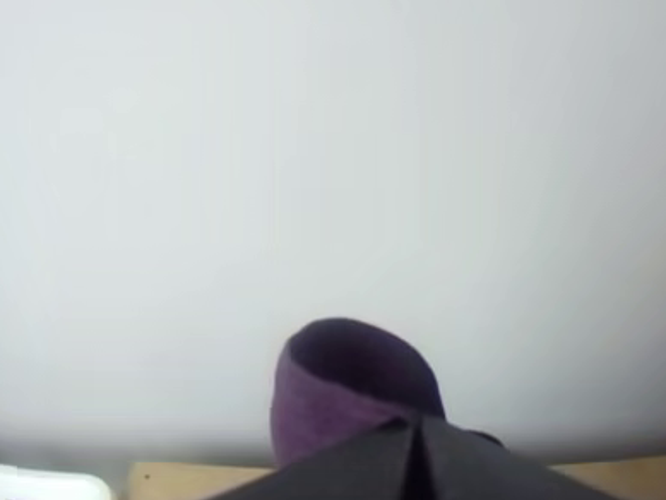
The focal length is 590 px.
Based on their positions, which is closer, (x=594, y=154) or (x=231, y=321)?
(x=594, y=154)

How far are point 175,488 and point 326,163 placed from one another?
0.398m

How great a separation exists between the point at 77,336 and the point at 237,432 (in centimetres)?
25.4

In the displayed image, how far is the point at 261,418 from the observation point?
761 mm

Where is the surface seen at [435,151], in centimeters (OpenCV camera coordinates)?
(10.7, -10.5, 61.5)

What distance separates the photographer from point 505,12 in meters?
0.553

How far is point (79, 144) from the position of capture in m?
0.645

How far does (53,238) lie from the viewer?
2.274 feet

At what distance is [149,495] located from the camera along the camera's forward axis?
23.63 inches

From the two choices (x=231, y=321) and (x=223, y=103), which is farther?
(x=231, y=321)

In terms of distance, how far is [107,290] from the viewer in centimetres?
71.3

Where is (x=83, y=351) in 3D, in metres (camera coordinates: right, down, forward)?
(-0.347, 0.134, 0.754)

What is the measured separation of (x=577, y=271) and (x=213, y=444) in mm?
538

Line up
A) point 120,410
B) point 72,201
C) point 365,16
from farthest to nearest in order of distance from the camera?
1. point 120,410
2. point 72,201
3. point 365,16

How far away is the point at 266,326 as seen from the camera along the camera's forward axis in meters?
0.710

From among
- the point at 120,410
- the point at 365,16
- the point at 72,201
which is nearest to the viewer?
the point at 365,16

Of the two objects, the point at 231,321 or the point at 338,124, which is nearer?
the point at 338,124

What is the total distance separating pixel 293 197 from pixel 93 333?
0.338 meters

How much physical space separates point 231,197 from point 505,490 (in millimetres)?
613

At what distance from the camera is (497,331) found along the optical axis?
687mm

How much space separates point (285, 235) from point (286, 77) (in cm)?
17.5

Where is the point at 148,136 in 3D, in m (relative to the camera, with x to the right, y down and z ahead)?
(-0.210, -0.128, 0.635)

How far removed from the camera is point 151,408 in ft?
2.548
